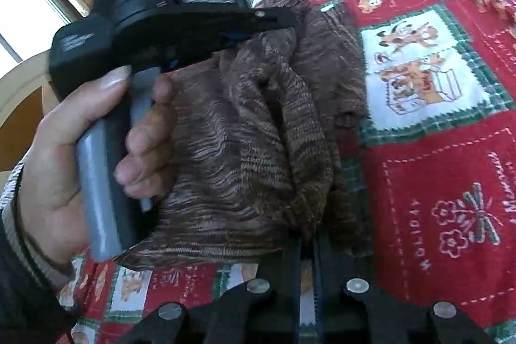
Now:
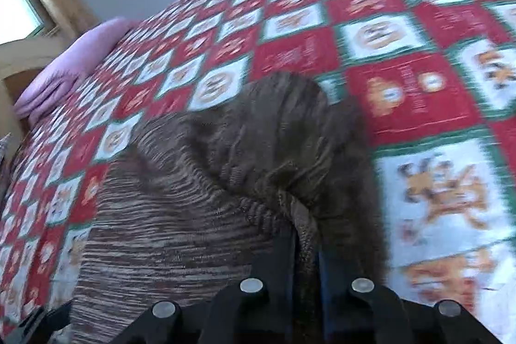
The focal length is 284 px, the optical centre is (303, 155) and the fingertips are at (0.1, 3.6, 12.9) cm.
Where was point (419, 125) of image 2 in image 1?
[391, 12]
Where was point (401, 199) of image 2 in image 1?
[377, 45]
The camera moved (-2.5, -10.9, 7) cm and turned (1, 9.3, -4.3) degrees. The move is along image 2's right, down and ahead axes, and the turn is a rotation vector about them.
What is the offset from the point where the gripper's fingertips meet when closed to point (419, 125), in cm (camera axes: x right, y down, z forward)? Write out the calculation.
Match in image 1: (391, 12)
Lens distortion: too large to triangulate
Depth by eye ≈ 18.6 cm
Right of the camera ≈ 8.1 cm
Down from the camera ≈ -2.1 cm
Offset = (right, down, depth) - fingertips = (8.1, -2.1, 18.6) - (0.1, 3.6, 12.9) = (8.0, -5.7, 5.7) cm
Between the fingers? no
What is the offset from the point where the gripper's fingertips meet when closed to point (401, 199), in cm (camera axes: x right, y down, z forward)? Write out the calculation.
Match in image 1: (377, 45)
Lens distortion: too large to triangulate
Depth by eye ≈ 15.6 cm
Right of the camera ≈ 5.7 cm
Down from the camera ≈ 2.6 cm
Offset = (right, down, depth) - fingertips = (5.7, 2.6, 15.6) - (0.1, 3.6, 12.9) = (5.6, -1.0, 2.7) cm
Between the fingers? no
